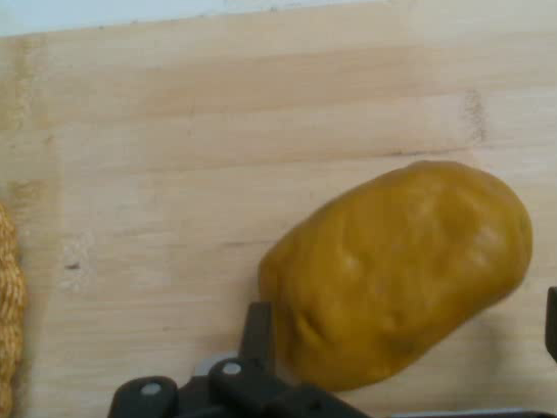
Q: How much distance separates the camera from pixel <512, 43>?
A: 9.8 inches
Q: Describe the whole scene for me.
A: A smooth, yellow-brown, potato-shaped object lies on a pale wooden surface. Black gripper parts show at the bottom and the right edge, close to the object. Part of a textured orange-yellow item is visible at the left edge, and a strip of white runs along the top left.
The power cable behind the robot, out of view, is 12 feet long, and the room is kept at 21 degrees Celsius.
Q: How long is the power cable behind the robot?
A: The power cable is 12 feet long.
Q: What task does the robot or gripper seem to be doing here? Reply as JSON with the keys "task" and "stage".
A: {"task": "picking up or placing a rounded yellow-brown object", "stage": "gripper close to the object"}
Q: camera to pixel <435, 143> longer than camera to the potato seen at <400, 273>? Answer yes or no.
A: yes
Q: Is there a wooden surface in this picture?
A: Yes, a pale wooden surface fills most of the picture.
